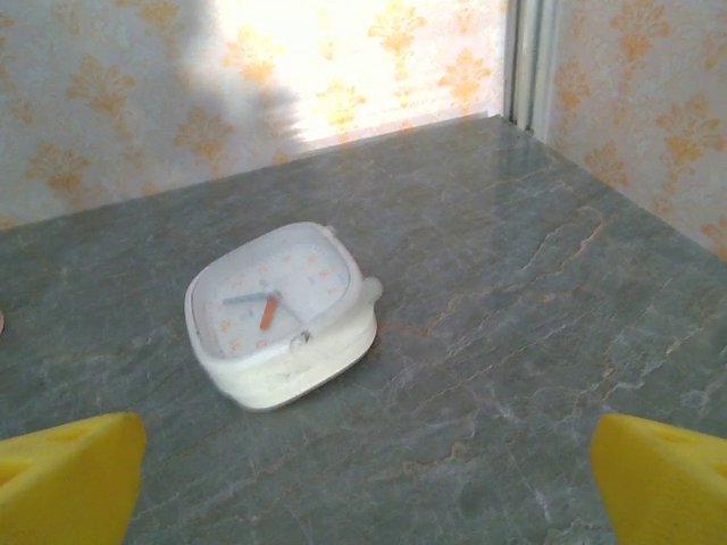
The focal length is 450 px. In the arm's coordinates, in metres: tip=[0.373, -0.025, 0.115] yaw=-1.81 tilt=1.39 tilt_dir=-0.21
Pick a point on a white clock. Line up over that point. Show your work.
White clock: pixel (282, 311)
Where the gripper would land: below the picture
Error right in the picture: about -0.054 m
Error up in the picture: about 0.115 m
Picture right, in the arm's axes = (cos(yaw), sin(yaw)) = (cos(-1.81), sin(-1.81)) = (-0.237, -0.972)
Picture up, in the arm's axes = (-sin(yaw), cos(yaw)) = (0.972, -0.237)
Move = error right * picture right + error up * picture up = -0.054 * (-0.237, -0.972) + 0.115 * (0.972, -0.237) = (0.125, 0.025) m
Target = tip + move = (0.373, -0.025) + (0.125, 0.025) = (0.498, 0.000) m
Distance to move = sqrt(0.125^2 + 0.025^2) = 0.127 m
Lined up before the move (within 0.02 m)? 0.127 >= 0.02, so no
